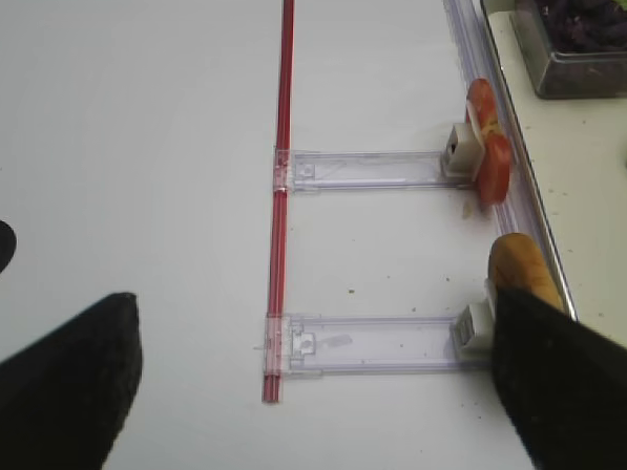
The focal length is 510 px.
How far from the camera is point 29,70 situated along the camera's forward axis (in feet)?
1.538

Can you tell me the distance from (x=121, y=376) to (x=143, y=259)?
285mm

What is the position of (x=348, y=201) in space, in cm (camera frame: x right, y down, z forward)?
(2.6, -2.5, 38.8)

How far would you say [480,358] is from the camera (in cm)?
11.2

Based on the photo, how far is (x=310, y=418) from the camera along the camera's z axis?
1.023 feet

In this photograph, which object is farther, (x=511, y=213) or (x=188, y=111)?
(x=188, y=111)

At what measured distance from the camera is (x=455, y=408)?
1.024ft

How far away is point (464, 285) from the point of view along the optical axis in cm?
35.1

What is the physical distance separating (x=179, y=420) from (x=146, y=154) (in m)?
0.210

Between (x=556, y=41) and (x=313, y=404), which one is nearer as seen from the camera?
(x=313, y=404)

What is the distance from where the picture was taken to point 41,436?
0.069 meters

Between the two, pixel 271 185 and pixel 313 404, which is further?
pixel 271 185

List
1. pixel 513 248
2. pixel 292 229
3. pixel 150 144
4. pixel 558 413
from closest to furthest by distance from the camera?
pixel 558 413
pixel 513 248
pixel 292 229
pixel 150 144

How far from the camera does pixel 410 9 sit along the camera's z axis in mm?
498

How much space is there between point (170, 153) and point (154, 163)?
1.5 centimetres

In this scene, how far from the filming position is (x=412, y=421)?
310 mm

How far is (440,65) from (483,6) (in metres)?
0.073

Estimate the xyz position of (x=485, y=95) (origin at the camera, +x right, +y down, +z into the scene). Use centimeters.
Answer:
(11.9, -9.6, 35.3)

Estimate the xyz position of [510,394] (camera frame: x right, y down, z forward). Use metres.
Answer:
(0.037, 0.030, 0.099)

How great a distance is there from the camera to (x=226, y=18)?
1.637 feet

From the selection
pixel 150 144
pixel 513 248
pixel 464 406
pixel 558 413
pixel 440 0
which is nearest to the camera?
pixel 558 413

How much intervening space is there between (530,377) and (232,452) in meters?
0.250

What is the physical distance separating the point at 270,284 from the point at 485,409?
9.96 inches
